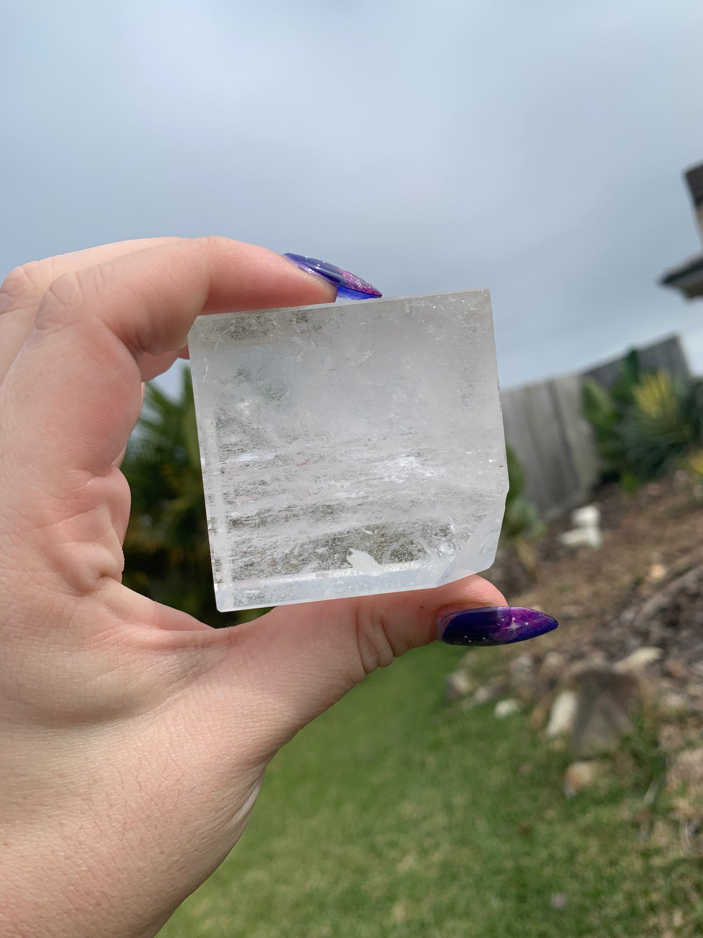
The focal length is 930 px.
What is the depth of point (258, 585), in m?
0.180
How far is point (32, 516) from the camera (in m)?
0.158
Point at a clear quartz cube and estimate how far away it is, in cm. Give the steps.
Position in the image: (349, 448)
Endpoints: (211, 543), (492, 346)
Apparent size = sqrt((492 - 211)**2 + (543 - 346)**2) = 343 px
True size ~ 6.6 cm
Distance = focal length * true size / apparent size = 930 * 6.6 / 343 = 17.9 cm
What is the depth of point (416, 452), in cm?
17.7
